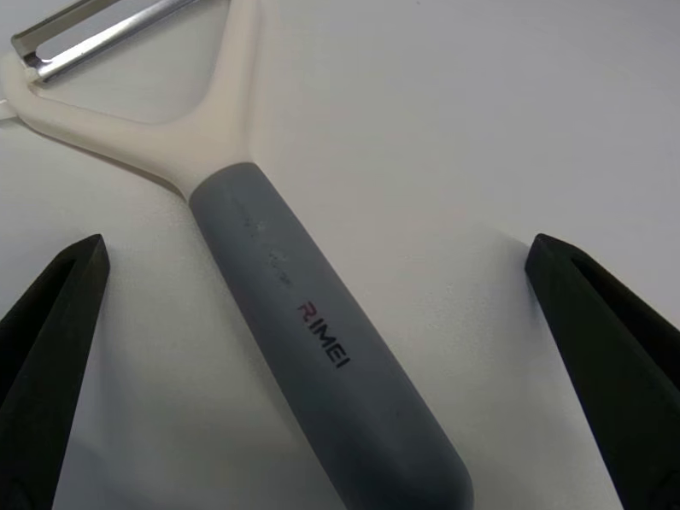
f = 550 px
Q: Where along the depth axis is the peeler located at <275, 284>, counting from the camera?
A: ~4.4 in
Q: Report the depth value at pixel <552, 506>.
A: ~5.0 in
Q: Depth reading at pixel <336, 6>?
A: ~6.0 in
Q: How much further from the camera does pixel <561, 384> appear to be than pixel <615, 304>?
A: ~1.3 in
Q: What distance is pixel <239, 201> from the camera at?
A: ~4.6 in
